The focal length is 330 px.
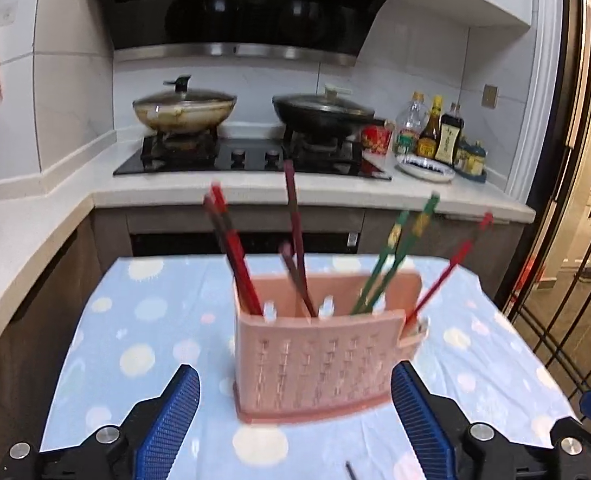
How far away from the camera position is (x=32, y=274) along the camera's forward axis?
0.416m

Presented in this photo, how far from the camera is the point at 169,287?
476 millimetres

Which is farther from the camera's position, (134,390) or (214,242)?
(214,242)

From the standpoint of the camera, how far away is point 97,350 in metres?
0.350

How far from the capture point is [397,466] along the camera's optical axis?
0.265 metres

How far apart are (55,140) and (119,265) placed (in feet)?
1.599

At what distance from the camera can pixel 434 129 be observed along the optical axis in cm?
115.2

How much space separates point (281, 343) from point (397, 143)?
1.192m

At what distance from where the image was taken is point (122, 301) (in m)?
0.438

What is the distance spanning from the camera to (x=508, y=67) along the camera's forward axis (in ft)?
3.175

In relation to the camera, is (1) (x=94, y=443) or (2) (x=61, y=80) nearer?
(1) (x=94, y=443)

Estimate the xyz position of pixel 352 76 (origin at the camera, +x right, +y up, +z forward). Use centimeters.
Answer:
(22.4, 65.9, 121.2)

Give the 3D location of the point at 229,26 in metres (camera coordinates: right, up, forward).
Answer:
(-0.222, 0.740, 0.963)

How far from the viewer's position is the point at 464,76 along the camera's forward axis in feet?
4.062

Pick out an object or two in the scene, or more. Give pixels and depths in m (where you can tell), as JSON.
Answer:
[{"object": "pink holder", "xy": [318, 359], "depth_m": 0.265}, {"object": "stove", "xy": [248, 155]}]

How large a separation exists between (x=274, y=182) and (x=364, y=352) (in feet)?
1.904

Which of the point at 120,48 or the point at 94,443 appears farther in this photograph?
the point at 120,48

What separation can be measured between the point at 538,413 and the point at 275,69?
4.192ft
